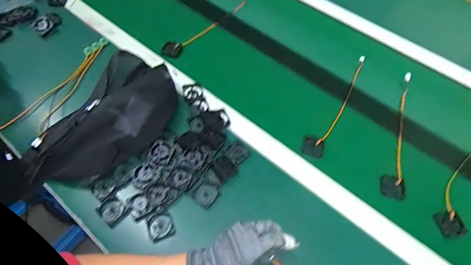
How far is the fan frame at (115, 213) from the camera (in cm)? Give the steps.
Opposite edges: (105, 223), (126, 204)
Real size ≈ 4.6 cm
Size in pixels = √((126 − 105)² + (223 − 204)²) = 28 px
Focal length ≈ 300 px
Distance = focal length × real size ÷ size in pixels = 300 × 4.6 ÷ 28 = 49.3 cm
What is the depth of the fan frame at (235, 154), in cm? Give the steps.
Opposite edges: (229, 145), (244, 161)
Real size ≈ 4.1 cm
Size in pixels = √((244 − 229)² + (161 − 145)²) = 22 px
Distance = focal length × real size ÷ size in pixels = 300 × 4.1 ÷ 22 = 55.9 cm
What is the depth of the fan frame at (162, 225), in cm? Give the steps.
Opposite edges: (147, 231), (173, 223)
Real size ≈ 4.5 cm
Size in pixels = √((173 − 147)² + (231 − 223)²) = 27 px
Distance = focal length × real size ÷ size in pixels = 300 × 4.5 ÷ 27 = 50.0 cm
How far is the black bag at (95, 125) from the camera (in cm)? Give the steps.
Opposite edges: (146, 64), (32, 189)
Real size ≈ 30.8 cm
Size in pixels = √((146 − 32)² + (189 − 64)²) = 169 px
Distance = focal length × real size ÷ size in pixels = 300 × 30.8 ÷ 169 = 54.7 cm
